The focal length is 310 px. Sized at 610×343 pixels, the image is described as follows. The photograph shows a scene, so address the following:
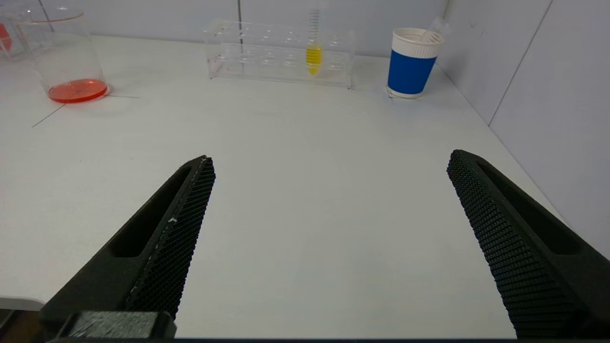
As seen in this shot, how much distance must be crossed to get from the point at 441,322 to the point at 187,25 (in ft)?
2.222

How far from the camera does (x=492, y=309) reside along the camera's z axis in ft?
0.740

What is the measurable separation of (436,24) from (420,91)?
0.202m

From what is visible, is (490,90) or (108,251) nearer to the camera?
(108,251)

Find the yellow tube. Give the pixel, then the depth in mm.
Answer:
[312, 55], 494 mm

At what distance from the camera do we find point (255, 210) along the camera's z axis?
0.288 m

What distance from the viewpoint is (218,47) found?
1.699 ft

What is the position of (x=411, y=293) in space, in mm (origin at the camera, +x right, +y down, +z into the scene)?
(78, 88, 232)

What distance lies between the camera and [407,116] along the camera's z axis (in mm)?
454

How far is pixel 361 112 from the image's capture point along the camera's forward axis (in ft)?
1.485

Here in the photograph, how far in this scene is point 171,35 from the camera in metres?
0.647

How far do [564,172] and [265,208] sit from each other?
0.989 feet

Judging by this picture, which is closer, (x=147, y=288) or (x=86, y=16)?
(x=147, y=288)

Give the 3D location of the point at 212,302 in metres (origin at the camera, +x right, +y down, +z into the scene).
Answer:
(-0.067, 0.089, 0.217)

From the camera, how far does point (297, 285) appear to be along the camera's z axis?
231mm

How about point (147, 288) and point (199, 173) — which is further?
point (199, 173)

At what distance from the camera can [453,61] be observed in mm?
573

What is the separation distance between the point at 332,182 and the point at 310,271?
11.2cm
